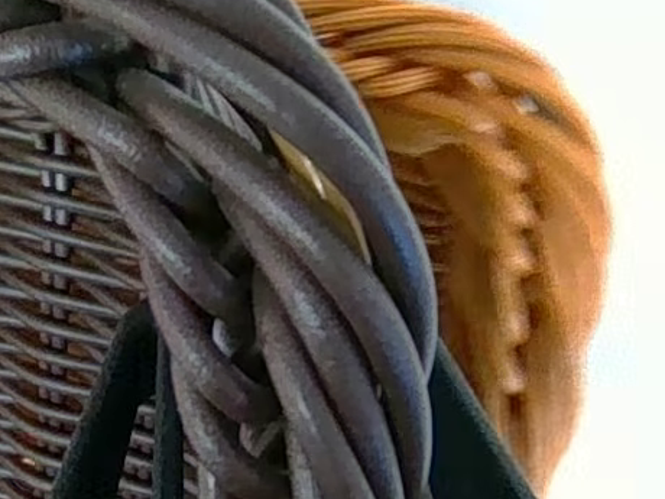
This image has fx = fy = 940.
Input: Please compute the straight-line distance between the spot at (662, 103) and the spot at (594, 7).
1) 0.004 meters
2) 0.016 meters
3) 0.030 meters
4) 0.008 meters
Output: 3
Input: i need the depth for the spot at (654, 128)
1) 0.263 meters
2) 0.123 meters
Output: 1
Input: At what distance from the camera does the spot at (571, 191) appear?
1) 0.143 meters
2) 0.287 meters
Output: 1
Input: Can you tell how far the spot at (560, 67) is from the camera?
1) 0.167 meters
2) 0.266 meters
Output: 2
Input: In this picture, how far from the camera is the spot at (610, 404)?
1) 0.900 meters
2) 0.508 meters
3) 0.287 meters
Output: 3
